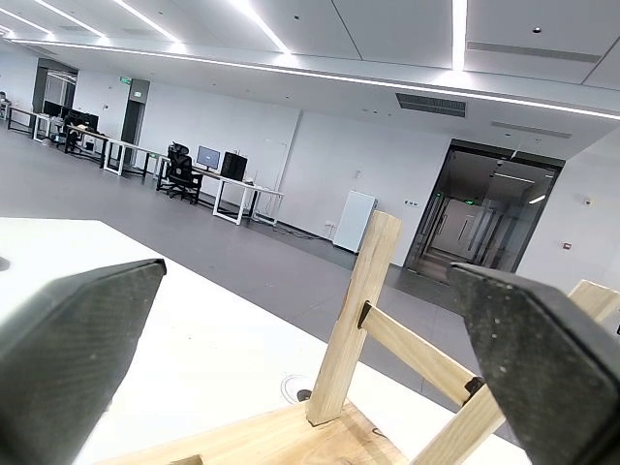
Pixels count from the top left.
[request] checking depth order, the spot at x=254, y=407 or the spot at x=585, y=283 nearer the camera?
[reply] The spot at x=585, y=283
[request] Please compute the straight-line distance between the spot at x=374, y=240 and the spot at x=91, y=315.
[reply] Approximately 0.24m
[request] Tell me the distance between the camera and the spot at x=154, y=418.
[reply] Approximately 0.25m
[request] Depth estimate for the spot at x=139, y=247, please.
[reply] Approximately 0.63m
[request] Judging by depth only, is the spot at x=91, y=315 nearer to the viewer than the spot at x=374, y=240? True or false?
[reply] True
